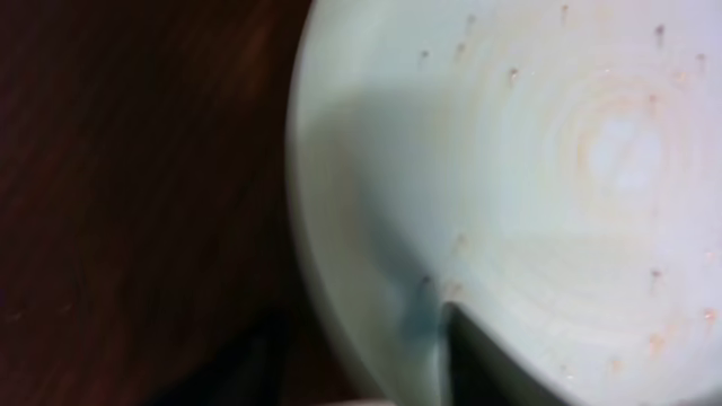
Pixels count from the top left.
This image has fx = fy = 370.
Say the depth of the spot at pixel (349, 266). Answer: I'd say 9.0 centimeters.
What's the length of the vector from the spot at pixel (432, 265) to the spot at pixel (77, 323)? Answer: They're about 9.0 centimeters apart.
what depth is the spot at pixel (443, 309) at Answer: Around 9.2 centimeters.
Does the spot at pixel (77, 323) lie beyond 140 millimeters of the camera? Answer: no
